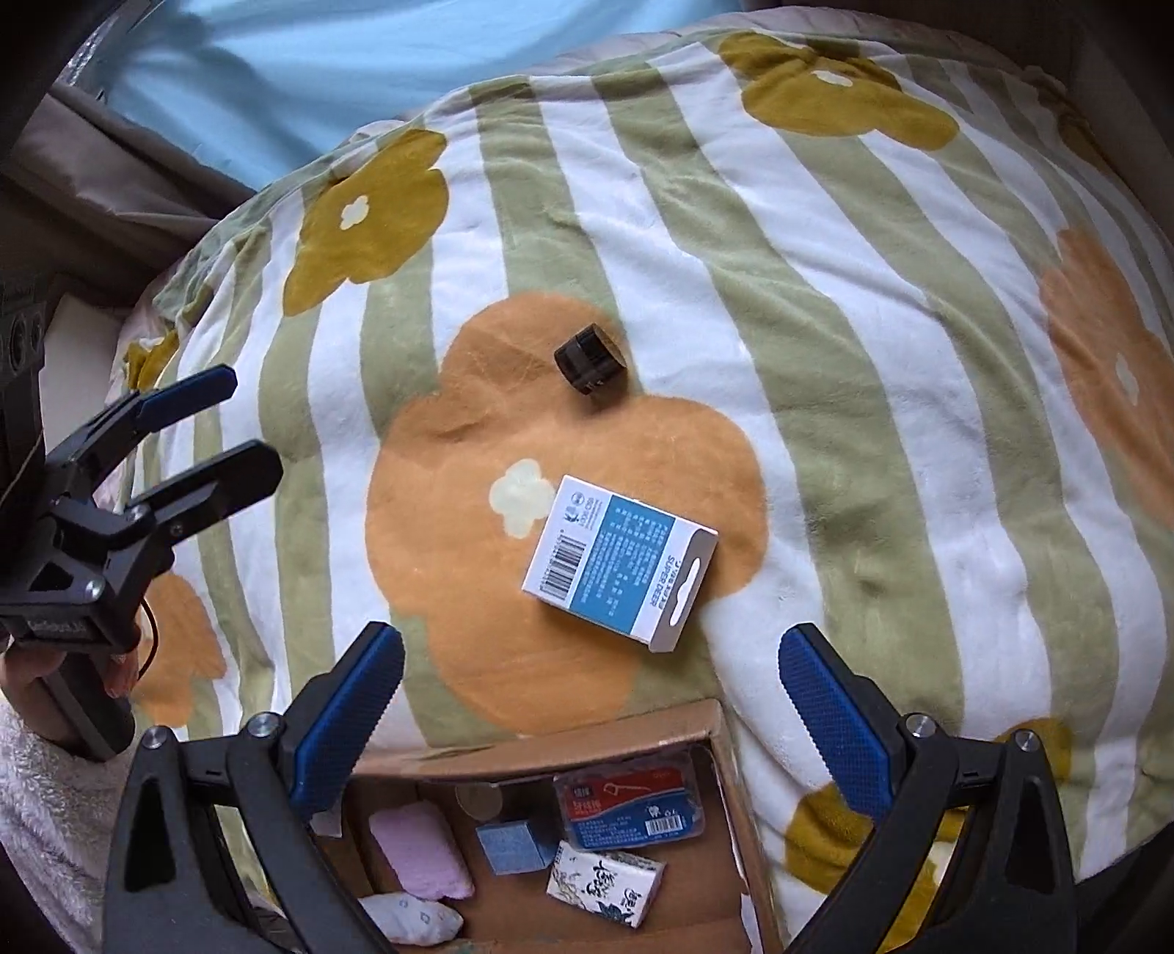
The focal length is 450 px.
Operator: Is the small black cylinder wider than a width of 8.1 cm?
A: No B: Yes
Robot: A
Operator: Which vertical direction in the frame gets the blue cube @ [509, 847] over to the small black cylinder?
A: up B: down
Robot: A
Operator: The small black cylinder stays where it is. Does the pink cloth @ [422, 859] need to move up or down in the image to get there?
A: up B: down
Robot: A
